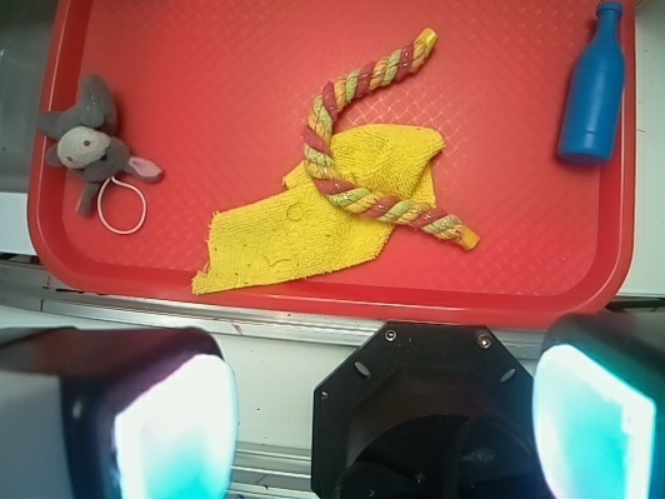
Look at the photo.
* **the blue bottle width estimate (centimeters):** 3
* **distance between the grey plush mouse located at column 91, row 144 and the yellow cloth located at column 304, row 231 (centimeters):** 15
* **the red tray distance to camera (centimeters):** 28
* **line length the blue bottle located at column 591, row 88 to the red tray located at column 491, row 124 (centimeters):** 7
